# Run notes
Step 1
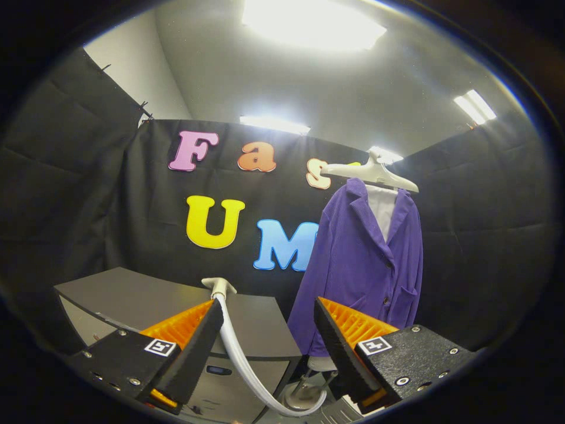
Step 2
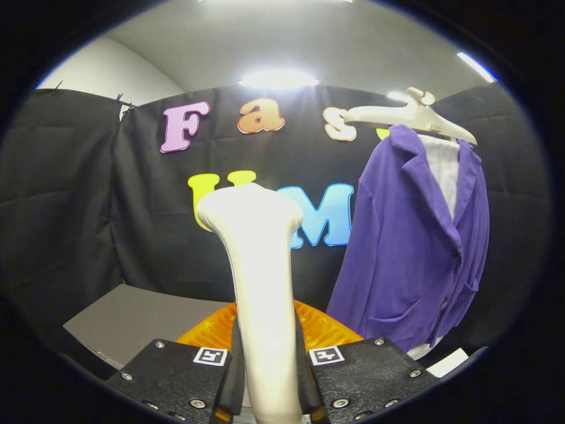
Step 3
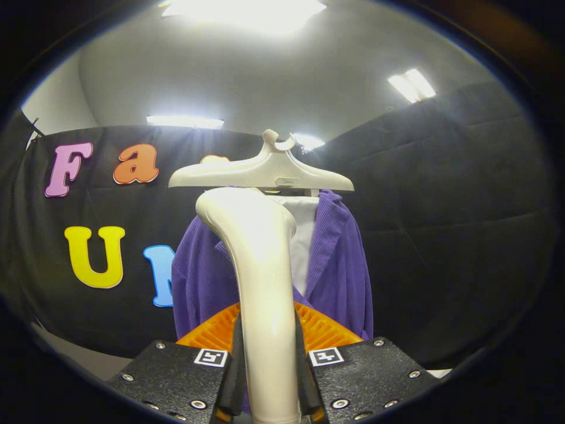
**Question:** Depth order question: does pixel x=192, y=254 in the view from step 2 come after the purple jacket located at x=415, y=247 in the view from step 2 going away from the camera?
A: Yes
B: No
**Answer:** A

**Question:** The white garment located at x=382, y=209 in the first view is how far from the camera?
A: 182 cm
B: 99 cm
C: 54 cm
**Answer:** C

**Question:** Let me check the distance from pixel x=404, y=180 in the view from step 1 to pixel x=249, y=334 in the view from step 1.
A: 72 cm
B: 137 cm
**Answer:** A

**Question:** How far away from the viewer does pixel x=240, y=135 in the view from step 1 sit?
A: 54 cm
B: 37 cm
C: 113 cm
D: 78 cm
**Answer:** C

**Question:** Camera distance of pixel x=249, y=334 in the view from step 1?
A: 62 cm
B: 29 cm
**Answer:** B

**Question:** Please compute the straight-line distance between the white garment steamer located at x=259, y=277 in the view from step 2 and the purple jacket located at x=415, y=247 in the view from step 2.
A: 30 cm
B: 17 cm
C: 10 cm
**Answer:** A

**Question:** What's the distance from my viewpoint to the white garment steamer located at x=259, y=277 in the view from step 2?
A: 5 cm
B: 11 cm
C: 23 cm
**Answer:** B

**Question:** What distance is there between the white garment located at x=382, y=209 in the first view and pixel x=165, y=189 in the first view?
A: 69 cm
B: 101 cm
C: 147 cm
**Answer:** B

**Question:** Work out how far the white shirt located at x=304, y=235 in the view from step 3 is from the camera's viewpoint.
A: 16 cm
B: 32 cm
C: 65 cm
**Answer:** B

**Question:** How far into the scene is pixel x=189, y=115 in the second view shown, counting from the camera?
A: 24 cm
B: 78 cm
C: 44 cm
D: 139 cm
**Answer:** B

